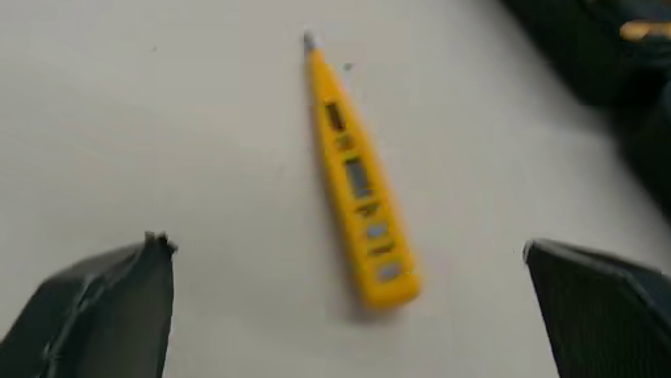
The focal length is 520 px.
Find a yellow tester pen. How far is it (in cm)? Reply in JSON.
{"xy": [379, 252], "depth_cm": 16.5}
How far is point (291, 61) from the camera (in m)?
0.207
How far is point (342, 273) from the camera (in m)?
0.164
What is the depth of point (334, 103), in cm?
19.5
